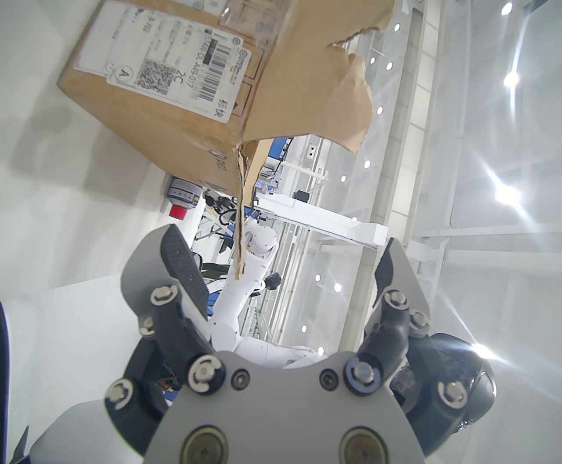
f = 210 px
[request] If you measured from the camera, would the spot at 385,175 or the spot at 254,1 be closer?
[reply] The spot at 254,1.
[request] What's the depth of the spot at 468,287 in this frame? Spell it out.
[reply] Three hundred seventy-four centimetres.
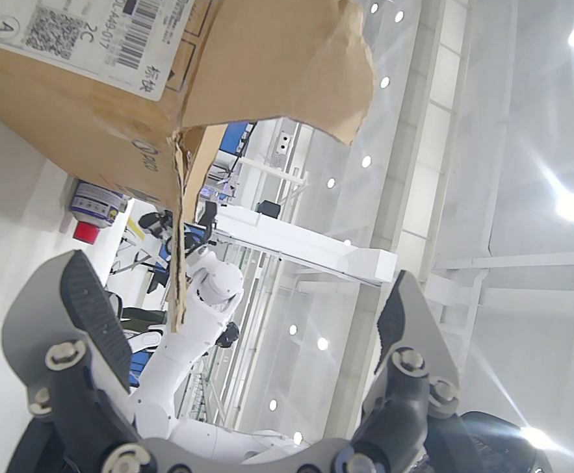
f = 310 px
[request] If you measured from the camera, would the spot at 34,436 or the spot at 543,72 be closer?
[reply] The spot at 34,436.
[request] What's the depth of the spot at 534,325 in this frame? Spell it out.
[reply] Three hundred ninety-one centimetres.
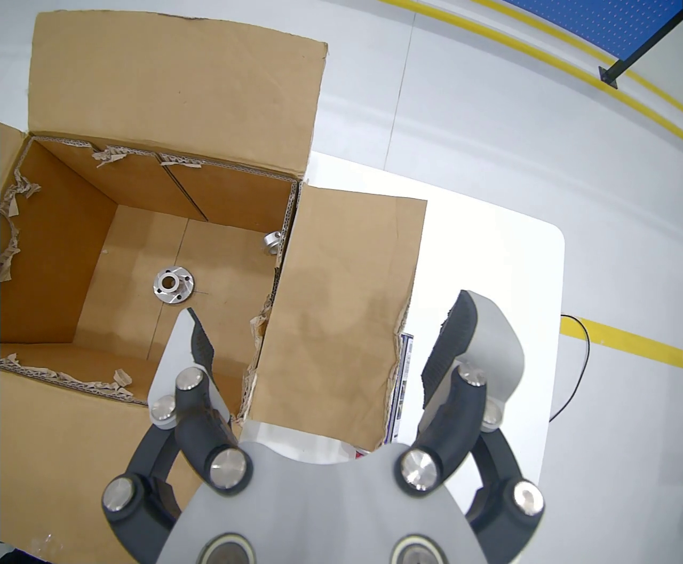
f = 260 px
[request] If you measured from the camera, would the spot at 346,260 or the spot at 227,182 be closer?
[reply] The spot at 346,260.
[request] What's the depth of the spot at 497,178 in this frame? Spell it out.
[reply] One hundred twenty-one centimetres.
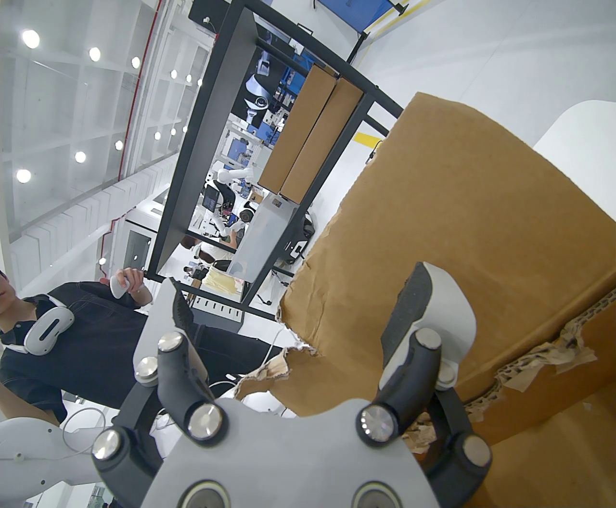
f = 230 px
[request] If you measured from the camera, would the spot at 127,227 or the spot at 58,380 be closer?
[reply] The spot at 58,380.
[request] What's the depth of the spot at 96,312 in this frame? Spell it out.
[reply] Seventy-one centimetres.
